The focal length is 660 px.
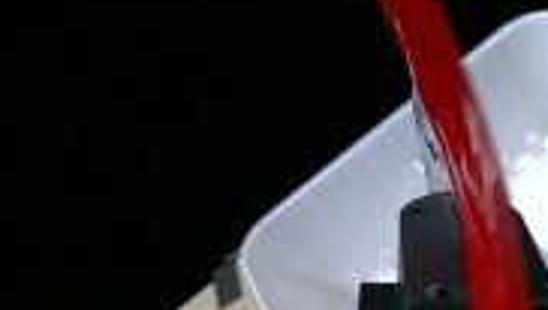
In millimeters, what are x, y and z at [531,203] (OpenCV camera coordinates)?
(165, 30, 399)

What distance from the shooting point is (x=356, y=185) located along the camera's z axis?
1.304ft

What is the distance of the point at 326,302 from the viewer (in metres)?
0.415

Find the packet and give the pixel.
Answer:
(459, 136)

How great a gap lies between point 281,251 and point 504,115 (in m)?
0.167

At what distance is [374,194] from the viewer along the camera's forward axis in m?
0.404

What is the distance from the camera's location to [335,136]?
1.210 meters

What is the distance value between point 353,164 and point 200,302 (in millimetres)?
207

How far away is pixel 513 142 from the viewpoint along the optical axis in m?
0.420

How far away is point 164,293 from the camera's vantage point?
1.279 meters

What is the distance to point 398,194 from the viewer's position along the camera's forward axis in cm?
41.0

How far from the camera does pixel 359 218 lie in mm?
409

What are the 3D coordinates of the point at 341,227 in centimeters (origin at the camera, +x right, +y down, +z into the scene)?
(4.3, 4.5, 40.6)
